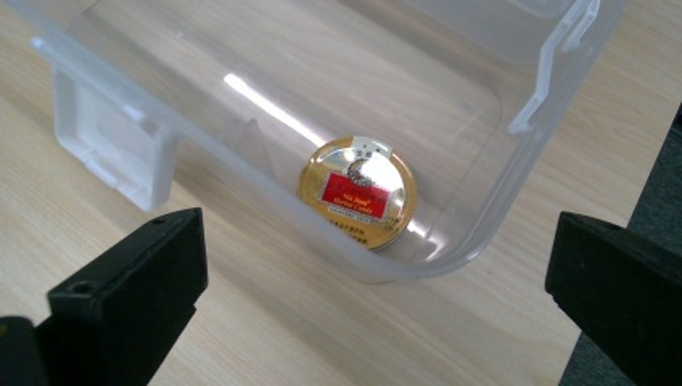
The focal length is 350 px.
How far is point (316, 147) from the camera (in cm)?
24.2
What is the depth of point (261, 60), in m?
0.264
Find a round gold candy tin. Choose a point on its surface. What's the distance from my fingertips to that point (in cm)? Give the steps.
Where the fingertips would meet: pixel (367, 219), depth ~ 11.2 cm
Round gold candy tin: pixel (356, 184), depth ~ 20.7 cm
Forward = object depth - fingertip depth = 20.7 - 11.2 = 9.5 cm
Right of the fingertips ~ 0.1 cm
Down from the fingertips ~ -1.4 cm
Total distance = sqrt(forward**2 + right**2 + down**2) = sqrt(9.5**2 + 0.1**2 + (-1.4)**2) = 9.6 cm
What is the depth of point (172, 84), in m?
0.253
